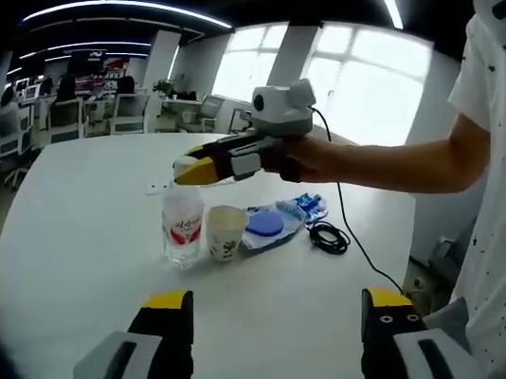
In camera terms, the target is the bottle at (182, 201): what left/right, up/down and forward/back move should the paper cup at (226, 221) make to get there? Measure in centimeters. Use signs: + is right and down and forward. [-3.7, -3.1, -8.8]
Looking at the picture, is the white cap at (184, 163) down or up from the paper cup? Just say which. up
Would getting the paper cup to the white cap at (184, 163) involve moving it closer to the camera or farther from the camera? closer
